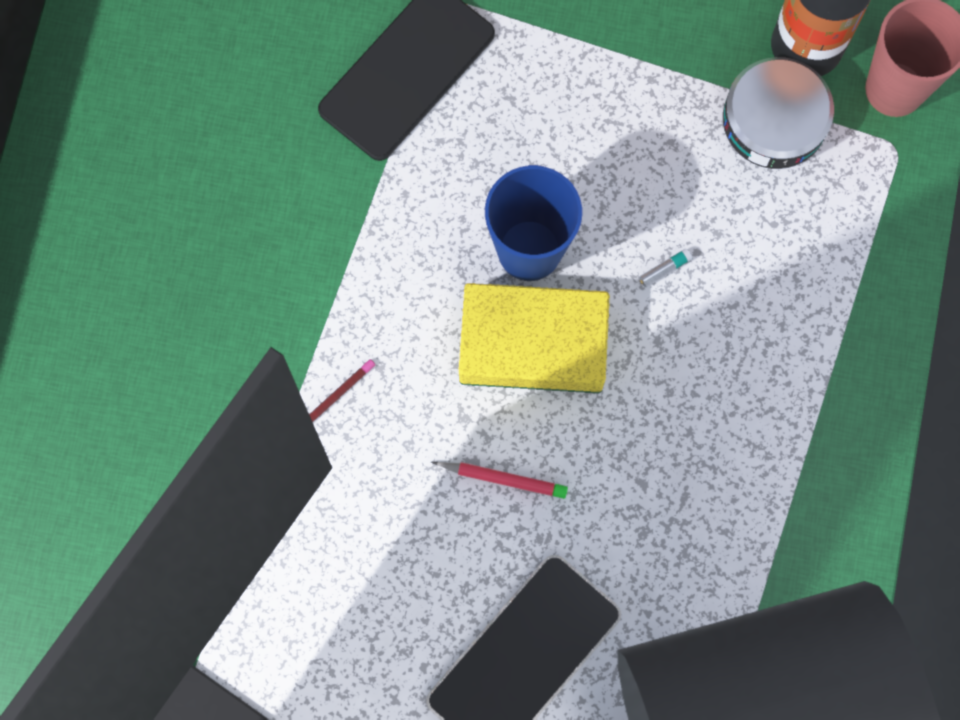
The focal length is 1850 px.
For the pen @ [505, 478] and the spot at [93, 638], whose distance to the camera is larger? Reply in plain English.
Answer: The pen @ [505, 478] is the more distant one.
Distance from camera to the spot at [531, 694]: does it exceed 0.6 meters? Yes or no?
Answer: yes
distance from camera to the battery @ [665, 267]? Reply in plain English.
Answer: Estimated at 1.46 meters.
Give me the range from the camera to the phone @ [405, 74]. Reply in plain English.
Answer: Estimated at 1.49 meters.
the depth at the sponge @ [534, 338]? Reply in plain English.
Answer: 1.41 meters or so.
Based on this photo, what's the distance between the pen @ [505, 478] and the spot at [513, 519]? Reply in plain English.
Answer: Roughly 0.03 meters.
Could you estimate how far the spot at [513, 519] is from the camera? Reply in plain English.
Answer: Depth: 1.42 meters.
